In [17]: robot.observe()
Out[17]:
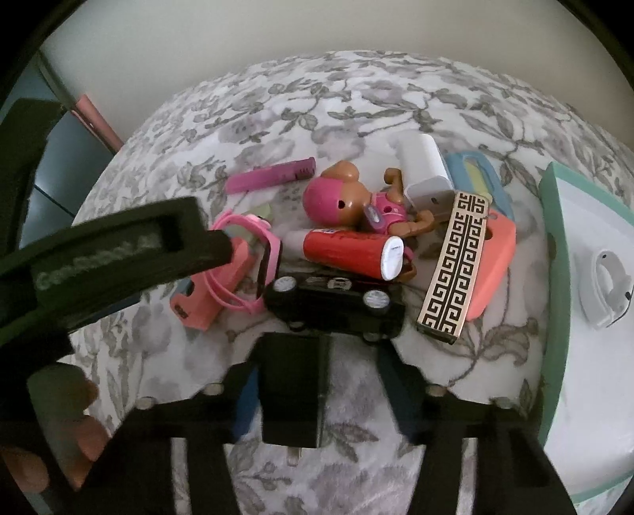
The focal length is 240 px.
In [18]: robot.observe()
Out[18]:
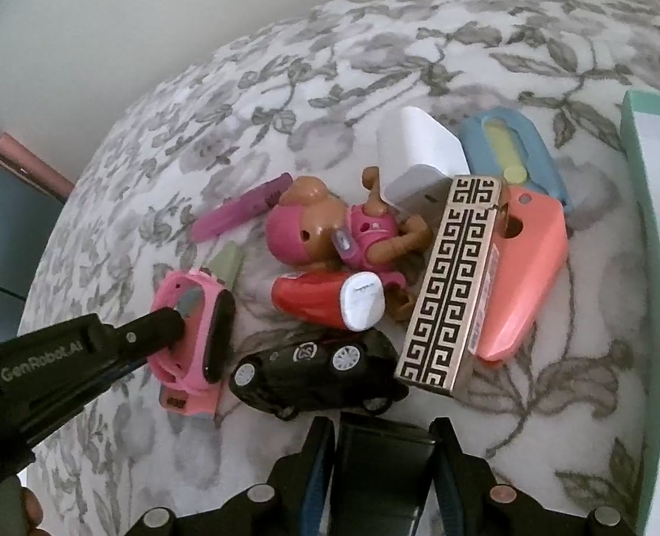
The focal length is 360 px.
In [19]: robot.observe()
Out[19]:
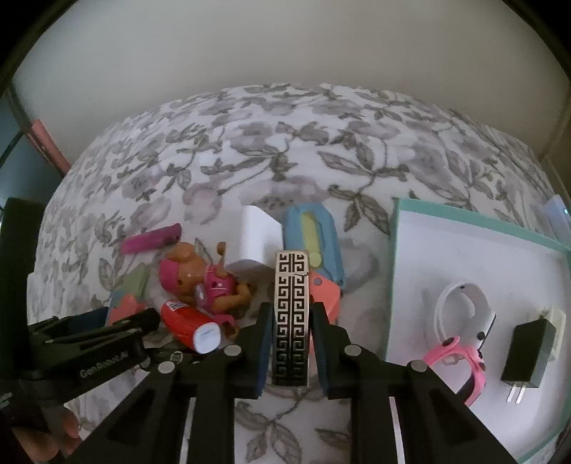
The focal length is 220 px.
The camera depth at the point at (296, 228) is 6 inches.
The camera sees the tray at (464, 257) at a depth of 6 inches.
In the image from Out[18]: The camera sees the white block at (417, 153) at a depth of 5 inches.
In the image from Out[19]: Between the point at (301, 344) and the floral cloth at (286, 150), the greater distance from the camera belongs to the floral cloth at (286, 150).
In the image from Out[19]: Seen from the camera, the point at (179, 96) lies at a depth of 16 inches.
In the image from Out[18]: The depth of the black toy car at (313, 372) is 5 inches.
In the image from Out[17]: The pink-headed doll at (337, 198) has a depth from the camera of 5 inches.
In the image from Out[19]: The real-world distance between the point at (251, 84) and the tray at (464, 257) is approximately 19 inches.
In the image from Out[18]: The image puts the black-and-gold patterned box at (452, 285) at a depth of 4 inches.
